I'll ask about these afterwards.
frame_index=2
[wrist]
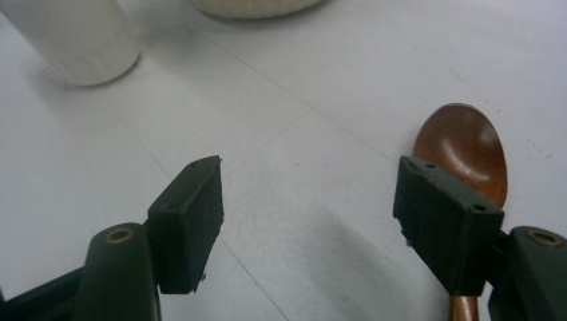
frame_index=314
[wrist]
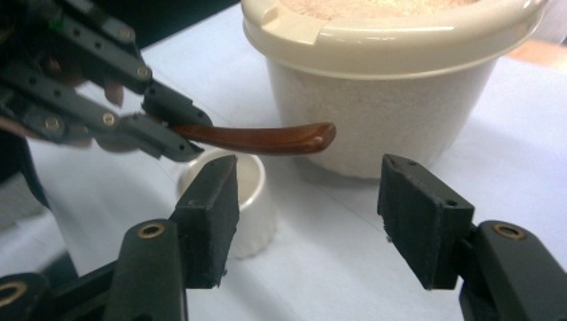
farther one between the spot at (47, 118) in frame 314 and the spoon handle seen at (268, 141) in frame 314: The spot at (47, 118) in frame 314.
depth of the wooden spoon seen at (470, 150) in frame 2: 138mm.
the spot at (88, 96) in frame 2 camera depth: 210mm.
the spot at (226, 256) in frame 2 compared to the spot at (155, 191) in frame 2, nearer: The spot at (226, 256) in frame 2.
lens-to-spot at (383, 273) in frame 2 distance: 127mm.
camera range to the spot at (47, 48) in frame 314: 148mm.
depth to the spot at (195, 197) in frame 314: 74mm.
